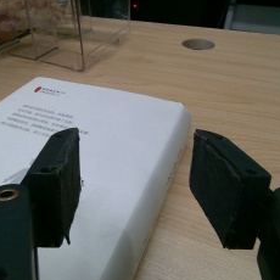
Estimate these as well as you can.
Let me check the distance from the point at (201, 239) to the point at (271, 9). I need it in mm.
About 1802 millimeters.

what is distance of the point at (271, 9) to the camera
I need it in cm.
About 160.3 centimeters.

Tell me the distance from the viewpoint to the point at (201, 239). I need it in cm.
About 16.7 centimeters.

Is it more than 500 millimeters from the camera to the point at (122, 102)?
No.

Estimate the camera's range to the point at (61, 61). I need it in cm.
About 36.6 centimeters.

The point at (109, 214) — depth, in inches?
About 5.3 inches.

